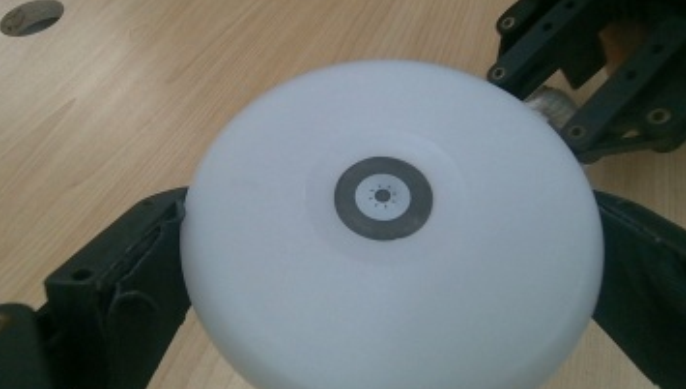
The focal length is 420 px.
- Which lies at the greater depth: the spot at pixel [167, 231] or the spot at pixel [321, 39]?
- The spot at pixel [321, 39], by depth.
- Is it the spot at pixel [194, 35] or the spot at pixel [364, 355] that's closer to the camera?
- The closer one is the spot at pixel [364, 355].
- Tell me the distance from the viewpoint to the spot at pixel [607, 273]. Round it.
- 0.08 meters, roughly.
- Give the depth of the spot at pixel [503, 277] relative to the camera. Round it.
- It's roughly 0.07 meters from the lens.
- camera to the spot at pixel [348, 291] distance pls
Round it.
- 0.07 meters, roughly.
